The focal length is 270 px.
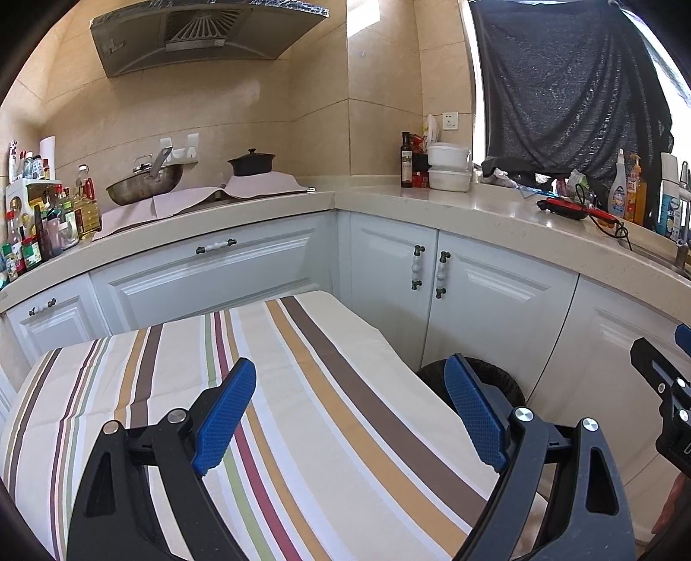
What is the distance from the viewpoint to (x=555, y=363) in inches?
16.49

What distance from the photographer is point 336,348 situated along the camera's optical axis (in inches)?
15.05

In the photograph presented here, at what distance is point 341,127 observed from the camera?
881 mm

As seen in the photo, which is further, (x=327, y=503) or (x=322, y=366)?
(x=322, y=366)

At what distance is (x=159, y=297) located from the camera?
0.594m

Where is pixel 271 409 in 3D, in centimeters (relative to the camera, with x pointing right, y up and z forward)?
(-8.9, -13.8, 27.5)

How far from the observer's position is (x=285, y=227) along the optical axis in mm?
776

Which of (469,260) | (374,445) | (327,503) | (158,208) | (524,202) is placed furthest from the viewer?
(524,202)

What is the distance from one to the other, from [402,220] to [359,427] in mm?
535

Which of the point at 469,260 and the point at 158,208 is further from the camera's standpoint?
the point at 158,208

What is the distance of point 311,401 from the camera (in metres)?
0.289

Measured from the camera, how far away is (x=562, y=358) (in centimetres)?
40.3

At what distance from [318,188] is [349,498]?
112.5 cm

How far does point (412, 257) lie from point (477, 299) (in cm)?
20.4

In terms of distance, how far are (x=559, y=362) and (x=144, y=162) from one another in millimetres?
1315

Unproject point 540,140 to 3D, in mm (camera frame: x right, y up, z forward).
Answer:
(752, 589, 712)

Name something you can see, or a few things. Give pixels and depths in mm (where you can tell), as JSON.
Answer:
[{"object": "range hood", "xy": [207, 38]}, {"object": "striped tablecloth", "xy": [276, 388], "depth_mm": 306}]

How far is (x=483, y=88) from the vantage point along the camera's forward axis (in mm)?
823
